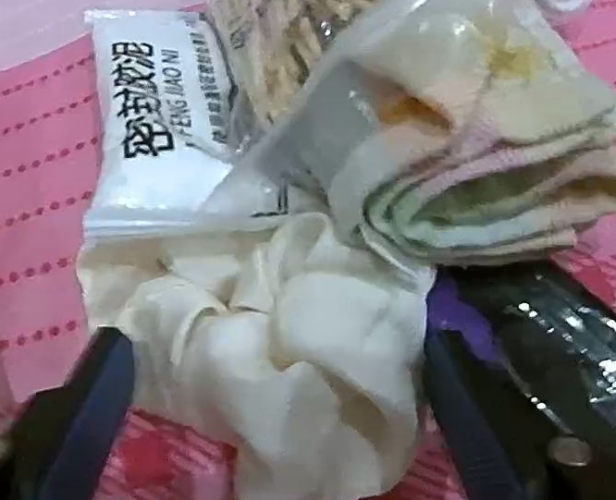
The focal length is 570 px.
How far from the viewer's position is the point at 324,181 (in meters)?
0.111

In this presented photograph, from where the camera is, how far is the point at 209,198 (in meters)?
0.117

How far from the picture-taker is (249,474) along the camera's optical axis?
10.4cm

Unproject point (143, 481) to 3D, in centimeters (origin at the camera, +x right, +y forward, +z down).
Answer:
(-4.0, 12.9, 5.9)

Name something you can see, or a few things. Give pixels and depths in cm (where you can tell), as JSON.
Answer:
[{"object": "cream rag", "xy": [289, 370], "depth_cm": 10.4}, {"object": "clear bag", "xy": [196, 120]}, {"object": "black packet", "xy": [594, 360], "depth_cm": 10.9}]

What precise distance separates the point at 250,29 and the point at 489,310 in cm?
9.1

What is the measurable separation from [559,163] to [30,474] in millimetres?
112

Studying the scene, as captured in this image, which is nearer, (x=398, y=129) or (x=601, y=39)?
(x=398, y=129)

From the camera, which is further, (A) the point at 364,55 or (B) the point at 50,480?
(A) the point at 364,55

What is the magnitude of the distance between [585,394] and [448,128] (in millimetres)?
63

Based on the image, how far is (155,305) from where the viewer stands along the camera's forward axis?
11.8 cm

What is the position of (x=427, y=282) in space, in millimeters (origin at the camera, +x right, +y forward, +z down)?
(24, 113, 7)

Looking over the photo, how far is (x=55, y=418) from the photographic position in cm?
8.3

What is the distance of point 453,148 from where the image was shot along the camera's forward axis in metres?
0.099

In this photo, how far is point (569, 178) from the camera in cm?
11.1

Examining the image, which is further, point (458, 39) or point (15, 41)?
point (15, 41)

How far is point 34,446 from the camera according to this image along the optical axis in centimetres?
7.6

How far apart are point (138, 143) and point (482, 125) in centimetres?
7.4
